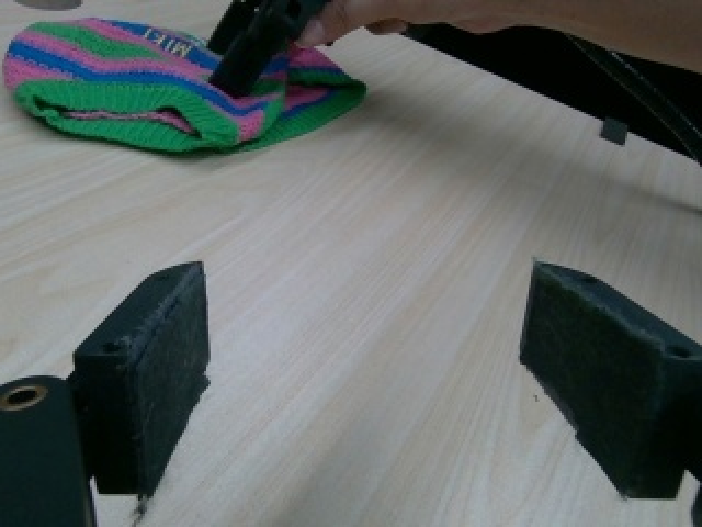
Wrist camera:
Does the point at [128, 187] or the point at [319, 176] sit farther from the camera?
Farther: the point at [319, 176]
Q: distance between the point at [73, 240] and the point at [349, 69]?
Straight line: 0.272 meters.
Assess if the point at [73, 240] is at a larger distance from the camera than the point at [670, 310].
No
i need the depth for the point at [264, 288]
That's 0.207 meters.
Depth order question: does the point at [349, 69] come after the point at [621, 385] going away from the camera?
Yes
